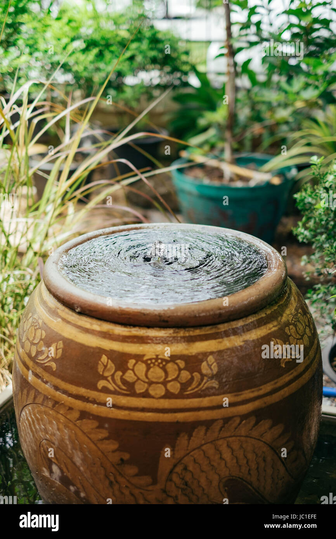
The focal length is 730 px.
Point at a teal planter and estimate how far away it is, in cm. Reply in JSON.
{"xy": [240, 200], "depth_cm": 284.8}
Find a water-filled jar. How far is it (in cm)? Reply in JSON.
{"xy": [168, 370], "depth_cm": 113.8}
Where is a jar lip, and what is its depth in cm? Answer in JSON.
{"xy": [168, 311], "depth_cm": 114.0}
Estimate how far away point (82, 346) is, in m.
1.172
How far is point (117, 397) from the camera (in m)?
1.143
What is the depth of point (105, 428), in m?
1.151
